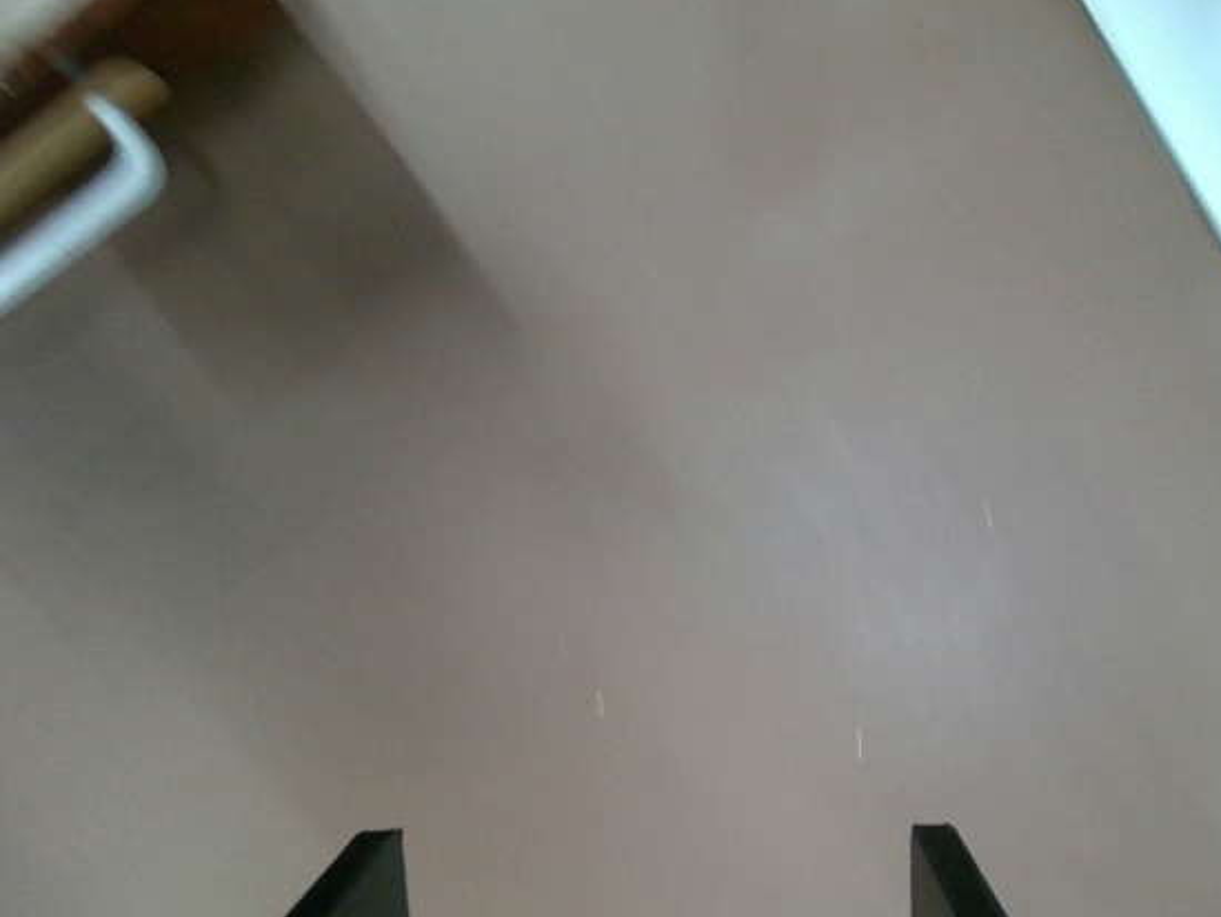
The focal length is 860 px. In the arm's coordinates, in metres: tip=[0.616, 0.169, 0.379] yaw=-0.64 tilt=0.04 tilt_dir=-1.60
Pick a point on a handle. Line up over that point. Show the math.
Handle: pixel (78, 205)
Going straight down, the gripper lands at: (678, 535)
Gap right in the picture ~ -0.266 m
Gap up in the picture ~ 0.175 m
Picture right, in the arm's axes = (cos(yaw), sin(yaw)) = (cos(-0.64), sin(-0.64)) = (0.802, -0.597)
Picture up, in the arm's axes = (-sin(yaw), cos(yaw)) = (0.597, 0.802)
Move = gap right * picture right + gap up * picture up = -0.266 * (0.802, -0.597) + 0.175 * (0.597, 0.802) = (-0.109, 0.299) m
Target = tip + move = (0.616, 0.169) + (-0.109, 0.299) = (0.507, 0.468) m
Length of the move = sqrt((-0.109)**2 + 0.299**2) = 0.318 m
Lined up to begin with (within 0.02 m)? 0.318 >= 0.02, so no
